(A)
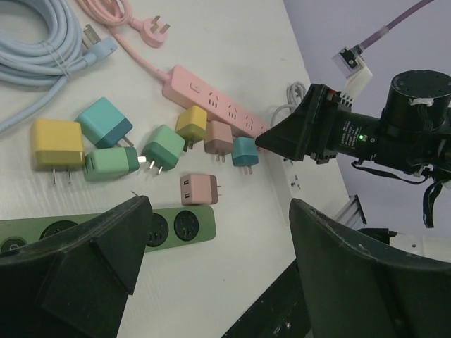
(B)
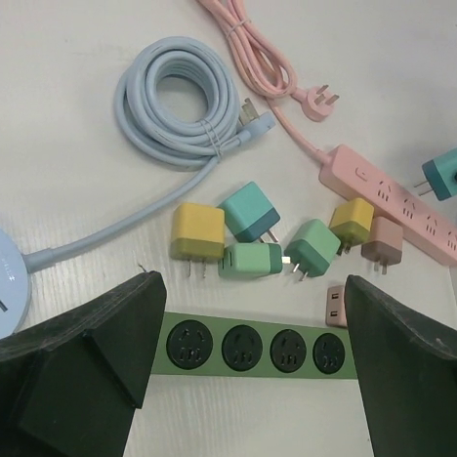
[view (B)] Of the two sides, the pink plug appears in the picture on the right.
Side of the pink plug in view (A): left.
